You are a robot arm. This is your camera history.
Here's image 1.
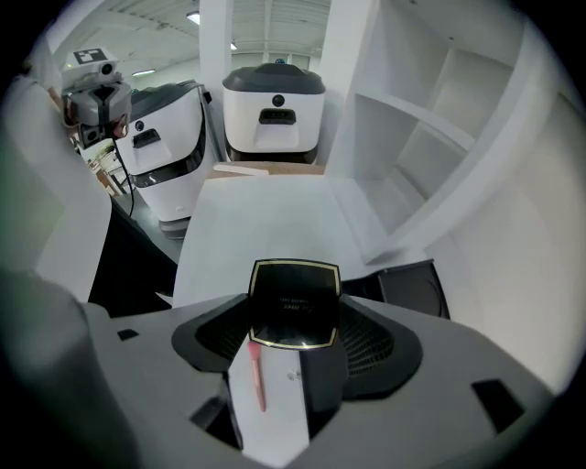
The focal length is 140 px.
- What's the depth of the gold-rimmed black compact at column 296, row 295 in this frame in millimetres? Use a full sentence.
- Looking through the camera, the gold-rimmed black compact at column 296, row 295 is about 86 millimetres away.
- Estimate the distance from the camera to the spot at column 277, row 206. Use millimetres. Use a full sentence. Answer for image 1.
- The camera is separated from the spot at column 277, row 206 by 323 millimetres.
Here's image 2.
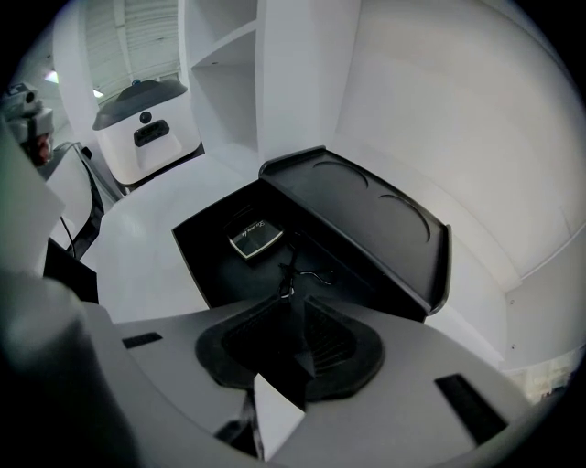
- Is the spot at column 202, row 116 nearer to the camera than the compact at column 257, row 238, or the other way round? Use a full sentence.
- The compact at column 257, row 238 and the spot at column 202, row 116 differ in depth, and the closer of them is the compact at column 257, row 238.
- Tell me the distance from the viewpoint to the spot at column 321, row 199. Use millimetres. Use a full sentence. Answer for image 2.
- The spot at column 321, row 199 lies at roughly 150 millimetres from the camera.
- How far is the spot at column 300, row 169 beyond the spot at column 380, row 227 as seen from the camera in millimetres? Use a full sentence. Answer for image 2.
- The additional distance from the camera to the spot at column 300, row 169, beyond the spot at column 380, row 227, is 51 millimetres.
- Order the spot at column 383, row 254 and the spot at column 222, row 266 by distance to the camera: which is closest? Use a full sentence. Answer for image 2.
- Comparing the spot at column 383, row 254 and the spot at column 222, row 266, the smaller distance from the camera belongs to the spot at column 383, row 254.
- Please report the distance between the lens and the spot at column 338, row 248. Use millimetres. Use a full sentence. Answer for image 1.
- The camera sees the spot at column 338, row 248 at a depth of 275 millimetres.
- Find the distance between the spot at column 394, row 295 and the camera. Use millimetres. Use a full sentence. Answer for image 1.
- Looking through the camera, the spot at column 394, row 295 is about 163 millimetres away.
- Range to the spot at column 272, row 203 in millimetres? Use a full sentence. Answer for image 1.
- The distance from the camera to the spot at column 272, row 203 is 326 millimetres.
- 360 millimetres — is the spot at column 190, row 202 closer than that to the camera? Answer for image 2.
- yes
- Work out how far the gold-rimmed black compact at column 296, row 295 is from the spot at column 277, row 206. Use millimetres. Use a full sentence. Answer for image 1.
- The direct distance between the gold-rimmed black compact at column 296, row 295 and the spot at column 277, row 206 works out to 262 millimetres.
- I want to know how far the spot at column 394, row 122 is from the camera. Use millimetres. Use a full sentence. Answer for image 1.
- Looking through the camera, the spot at column 394, row 122 is about 250 millimetres away.
